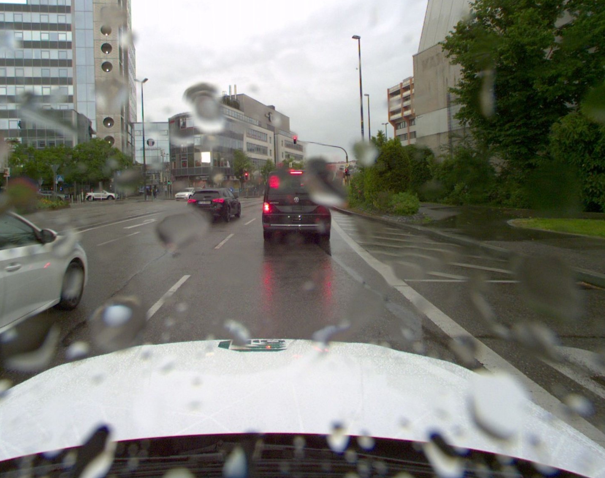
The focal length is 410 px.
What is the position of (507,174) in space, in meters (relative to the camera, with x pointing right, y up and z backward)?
(9.87, 3.28, -21.56)

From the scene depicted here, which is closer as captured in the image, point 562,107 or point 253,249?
point 253,249

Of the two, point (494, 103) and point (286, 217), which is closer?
point (286, 217)

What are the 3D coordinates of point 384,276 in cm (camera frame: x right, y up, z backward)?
(129, -57, -720)

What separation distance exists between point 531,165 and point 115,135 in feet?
233

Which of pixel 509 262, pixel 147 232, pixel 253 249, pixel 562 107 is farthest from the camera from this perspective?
pixel 562 107

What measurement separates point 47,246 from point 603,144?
16764 mm

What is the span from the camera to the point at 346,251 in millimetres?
10765

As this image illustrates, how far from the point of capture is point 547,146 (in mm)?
18199

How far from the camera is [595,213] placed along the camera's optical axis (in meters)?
15.5

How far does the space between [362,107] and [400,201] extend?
16640 mm

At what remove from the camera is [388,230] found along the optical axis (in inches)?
561

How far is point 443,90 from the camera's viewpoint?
2901 cm

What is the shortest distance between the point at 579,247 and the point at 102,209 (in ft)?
86.3

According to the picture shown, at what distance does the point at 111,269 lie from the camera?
7391 millimetres

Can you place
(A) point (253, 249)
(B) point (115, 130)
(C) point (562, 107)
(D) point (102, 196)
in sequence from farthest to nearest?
1. (B) point (115, 130)
2. (D) point (102, 196)
3. (C) point (562, 107)
4. (A) point (253, 249)

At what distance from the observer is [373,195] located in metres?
18.8

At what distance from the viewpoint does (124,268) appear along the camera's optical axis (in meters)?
7.46

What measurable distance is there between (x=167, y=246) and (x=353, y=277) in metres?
4.80

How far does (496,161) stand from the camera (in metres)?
25.7

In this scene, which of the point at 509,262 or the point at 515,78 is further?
the point at 515,78

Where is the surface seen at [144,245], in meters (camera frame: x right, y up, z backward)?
(-4.16, -0.18, -10.30)

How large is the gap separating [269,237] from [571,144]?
464 inches
